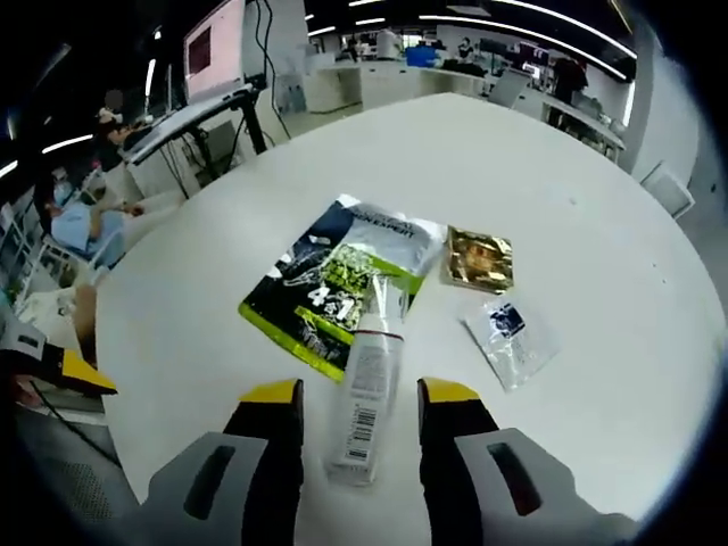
Operator: which is nearer, pixel (536, 208) or pixel (281, 363)
Robot: pixel (281, 363)
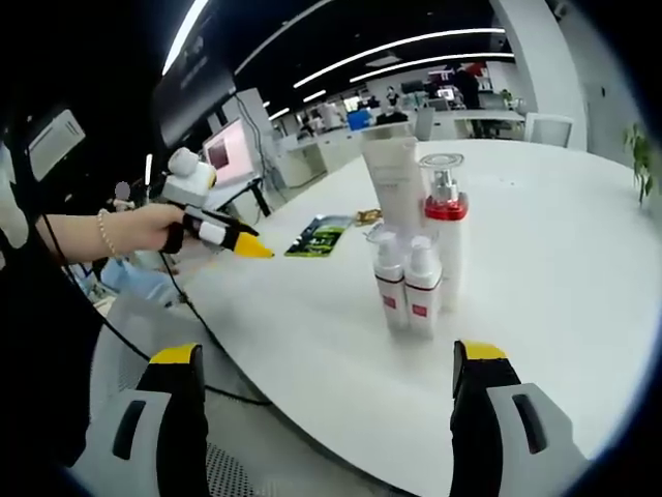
Operator: which is nearer, pixel (322, 183) or pixel (374, 294)
Robot: pixel (374, 294)
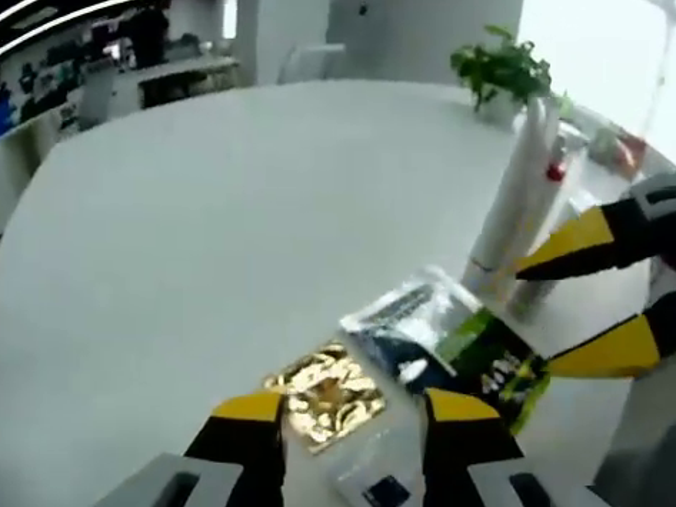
Operator: which is nearer, pixel (362, 194) or pixel (195, 54)
Robot: pixel (362, 194)
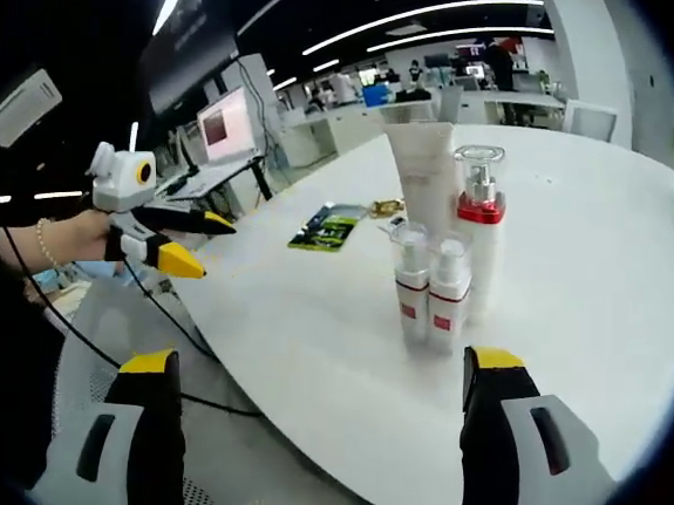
Operator: which is nearer, pixel (410, 46) or pixel (487, 361)
Robot: pixel (487, 361)
